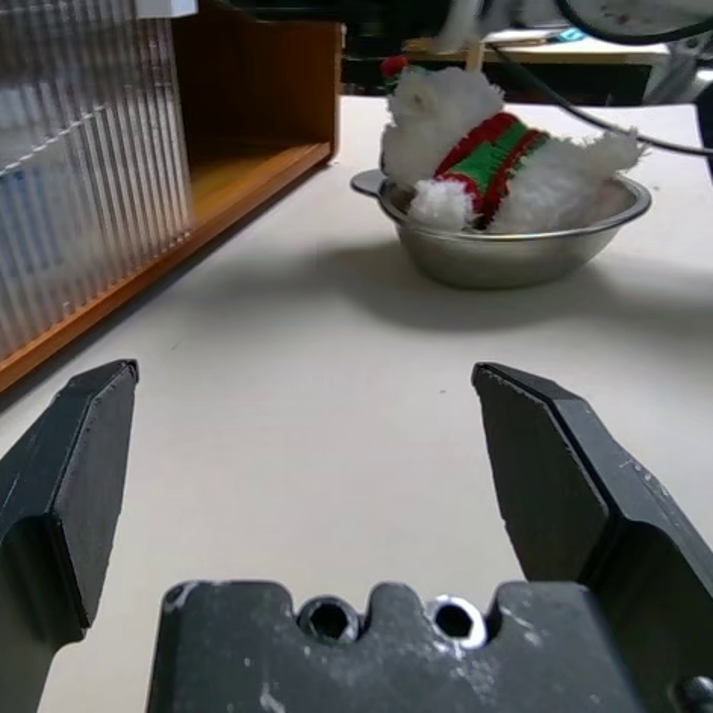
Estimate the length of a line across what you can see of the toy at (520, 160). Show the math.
True size ≈ 12.2 cm
Edges: (383, 137), (608, 176)
Size in pixels = √((608 - 383)² + (176 - 137)²) = 228 px
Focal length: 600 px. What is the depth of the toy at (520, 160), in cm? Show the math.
Depth = focal length · true size / size in pixels = 600 · 12.2 / 228 = 32.1 cm
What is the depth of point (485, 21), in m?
0.30
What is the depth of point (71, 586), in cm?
7.2
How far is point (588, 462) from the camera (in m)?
0.08
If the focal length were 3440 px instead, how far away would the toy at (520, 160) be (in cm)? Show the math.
Depth = focal length · true size / size in pixels = 3440 · 12.2 / 228 = 184.1 cm
